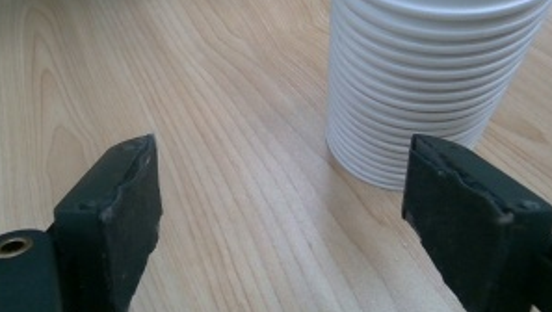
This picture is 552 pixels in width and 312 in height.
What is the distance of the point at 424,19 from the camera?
0.120 metres

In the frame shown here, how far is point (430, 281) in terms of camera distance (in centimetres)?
17.2

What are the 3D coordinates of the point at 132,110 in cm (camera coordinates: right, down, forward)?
(-8.8, -2.8, 24.1)

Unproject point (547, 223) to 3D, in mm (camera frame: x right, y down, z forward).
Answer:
(44, 11, 69)

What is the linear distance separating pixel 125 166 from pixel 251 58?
0.189 metres

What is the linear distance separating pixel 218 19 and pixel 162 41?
0.043 m

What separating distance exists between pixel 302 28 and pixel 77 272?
0.773ft

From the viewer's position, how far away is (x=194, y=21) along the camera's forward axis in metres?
0.286

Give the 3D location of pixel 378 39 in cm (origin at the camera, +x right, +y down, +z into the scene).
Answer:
(3.3, -3.8, 13.2)

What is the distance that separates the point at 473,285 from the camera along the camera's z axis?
0.078 metres

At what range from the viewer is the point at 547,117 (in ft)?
0.705

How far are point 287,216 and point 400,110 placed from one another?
0.242ft

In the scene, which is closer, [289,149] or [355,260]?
[355,260]

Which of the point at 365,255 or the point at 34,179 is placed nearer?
the point at 365,255

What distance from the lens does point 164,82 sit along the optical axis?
0.829ft

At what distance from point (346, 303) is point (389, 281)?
2.1 centimetres

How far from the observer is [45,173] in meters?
0.219

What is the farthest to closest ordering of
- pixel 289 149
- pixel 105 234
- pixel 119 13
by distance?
pixel 119 13 > pixel 289 149 > pixel 105 234

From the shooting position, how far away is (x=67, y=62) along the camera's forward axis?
0.272 m

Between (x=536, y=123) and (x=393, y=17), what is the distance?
0.442ft

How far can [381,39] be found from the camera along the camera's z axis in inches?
5.15

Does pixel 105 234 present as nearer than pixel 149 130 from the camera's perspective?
Yes

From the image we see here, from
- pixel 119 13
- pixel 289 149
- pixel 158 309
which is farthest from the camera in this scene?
pixel 119 13
